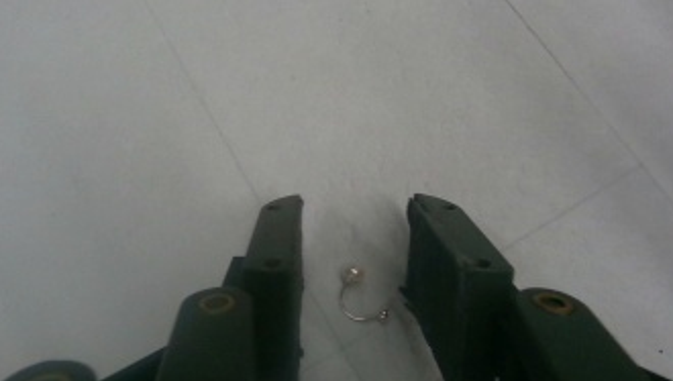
1. Depth estimate for point (502, 192), please. I need it in centimetres.
12.0 cm
2. Camera-to-point (25, 308) range in centimetres?
10.9 cm
3. Depth estimate for point (215, 125), please. I need it in centimetres.
12.4 cm
4. What's the distance from my viewpoint to point (671, 286) in centimetres?
11.4 cm
5. Estimate, in the real 3D scene, the distance from point (280, 174) to point (633, 37). I need it in centimetres.
11.0 cm
6. In this picture, how far from the camera is point (280, 174) in centimetres?
12.0 cm
7. what is distance between point (502, 192) and point (671, 286)
I need it in centimetres.
4.7 cm
8. Give me the depth of point (633, 37). I need it in centimetres.
13.3 cm
